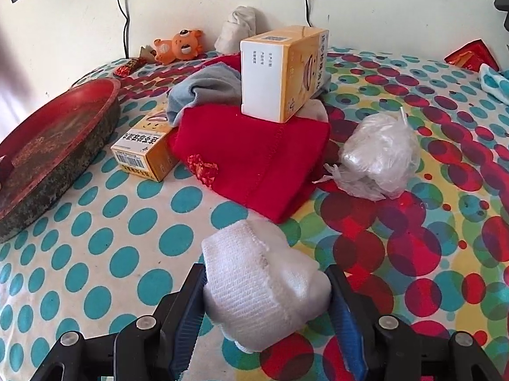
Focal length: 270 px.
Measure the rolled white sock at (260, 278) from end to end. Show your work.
Physical span ≈ 4.3 cm
Endpoints: (207, 314), (301, 251)
Span in pixels = √((301 − 207)² + (314 − 251)²) = 113 px
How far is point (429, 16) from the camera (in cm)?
26.3
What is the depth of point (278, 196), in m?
0.17
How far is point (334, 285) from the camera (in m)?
0.10
